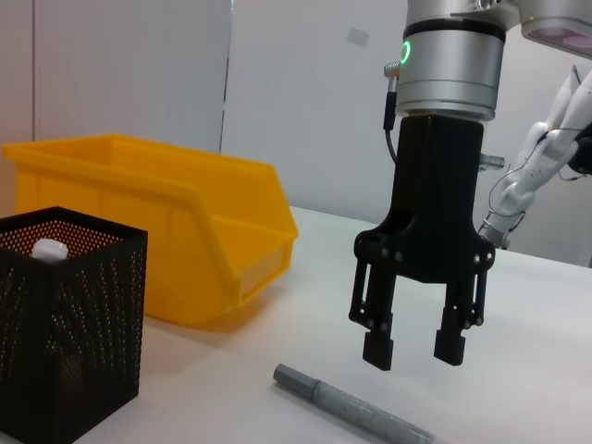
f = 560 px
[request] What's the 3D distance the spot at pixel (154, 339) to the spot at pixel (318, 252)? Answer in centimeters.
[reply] Roughly 29.4 centimeters
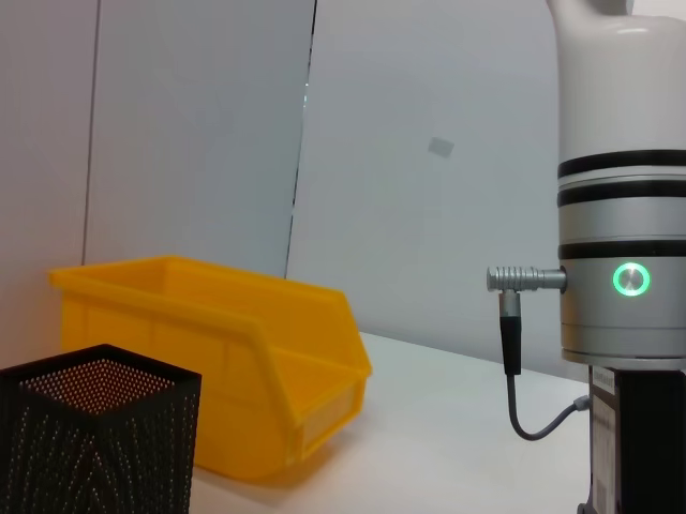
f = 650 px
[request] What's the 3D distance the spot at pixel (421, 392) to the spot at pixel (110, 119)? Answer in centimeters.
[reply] Roughly 40.7 centimeters
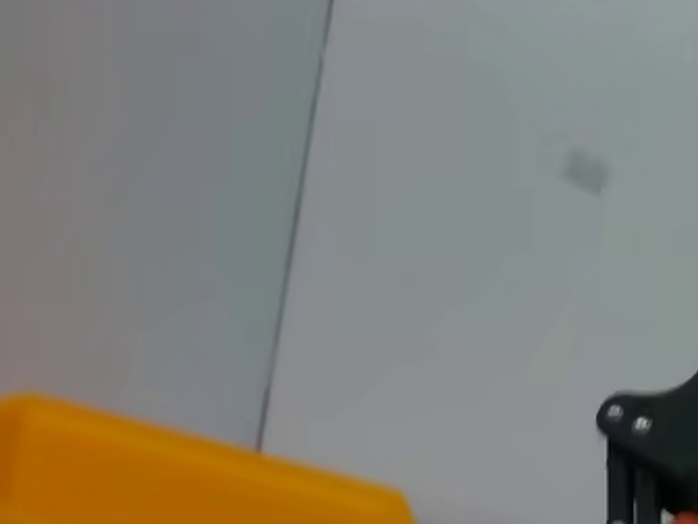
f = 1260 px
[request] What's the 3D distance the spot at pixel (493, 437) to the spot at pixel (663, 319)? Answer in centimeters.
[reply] Roughly 14.3 centimeters
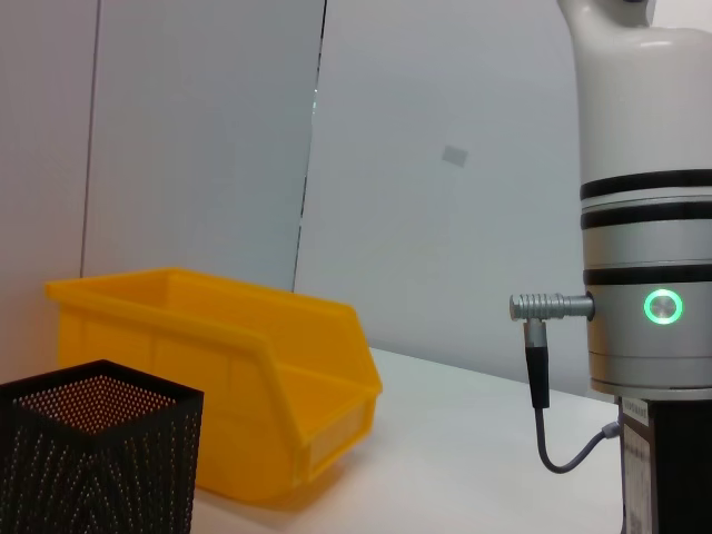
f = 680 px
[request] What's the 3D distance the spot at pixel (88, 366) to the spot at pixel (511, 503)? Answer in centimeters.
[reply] Roughly 32.3 centimeters
